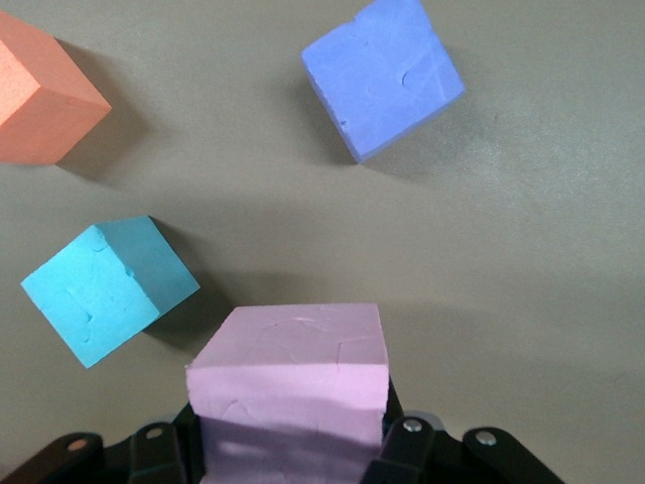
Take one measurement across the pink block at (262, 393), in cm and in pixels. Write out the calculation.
Real size ≈ 6.1 cm
Edges: (188, 393), (387, 393)
Apparent size = 387 − 188 = 199 px
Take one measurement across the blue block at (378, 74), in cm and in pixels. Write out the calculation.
Real size ≈ 6.2 cm
Edges: (326, 108), (438, 37)
Apparent size = √((438 − 326)² + (108 − 37)²) = 133 px
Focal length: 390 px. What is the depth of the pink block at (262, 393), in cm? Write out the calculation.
Distance = focal length × real size / apparent size = 390 × 6.1 / 199 = 12.0 cm
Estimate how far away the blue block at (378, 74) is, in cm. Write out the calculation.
Distance = focal length × real size / apparent size = 390 × 6.2 / 133 = 18.2 cm
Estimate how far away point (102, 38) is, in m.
0.251
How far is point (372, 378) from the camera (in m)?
0.114
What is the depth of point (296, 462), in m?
0.119
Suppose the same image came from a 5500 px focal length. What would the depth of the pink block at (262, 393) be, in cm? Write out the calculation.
Distance = focal length × real size / apparent size = 5500 × 6.1 / 199 = 168.6 cm
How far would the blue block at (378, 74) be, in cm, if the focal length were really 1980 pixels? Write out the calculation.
Distance = focal length × real size / apparent size = 1980 × 6.2 / 133 = 92.3 cm
